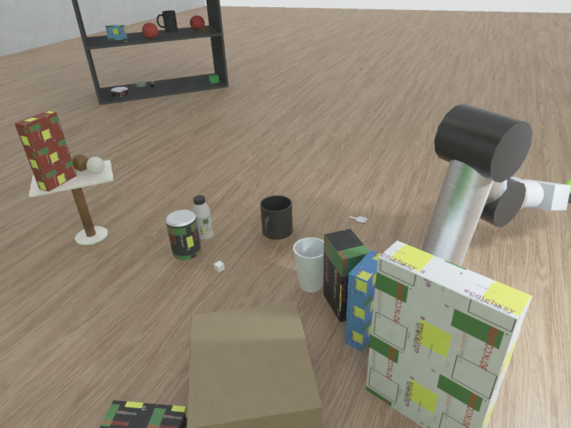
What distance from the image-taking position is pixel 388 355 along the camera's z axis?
2.298 feet

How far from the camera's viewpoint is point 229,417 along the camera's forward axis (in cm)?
64.3

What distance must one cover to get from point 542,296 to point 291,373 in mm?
611

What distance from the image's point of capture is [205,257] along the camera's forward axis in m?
1.12

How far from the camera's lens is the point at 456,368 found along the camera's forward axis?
0.61m

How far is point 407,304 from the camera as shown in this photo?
2.051ft

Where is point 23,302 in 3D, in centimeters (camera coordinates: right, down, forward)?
(-59.6, 20.1, 101.0)

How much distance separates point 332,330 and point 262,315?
171mm

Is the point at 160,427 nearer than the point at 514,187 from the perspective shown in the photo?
Yes

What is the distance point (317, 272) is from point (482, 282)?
17.24 inches

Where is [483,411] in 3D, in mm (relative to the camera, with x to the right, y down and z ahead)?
(275, 275, 614)

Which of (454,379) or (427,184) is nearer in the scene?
(454,379)

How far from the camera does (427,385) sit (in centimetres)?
66.9

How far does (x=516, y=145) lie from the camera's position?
0.63m

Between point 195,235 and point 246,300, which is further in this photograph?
point 195,235

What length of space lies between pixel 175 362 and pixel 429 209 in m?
0.82

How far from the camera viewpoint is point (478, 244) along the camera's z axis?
1131 millimetres
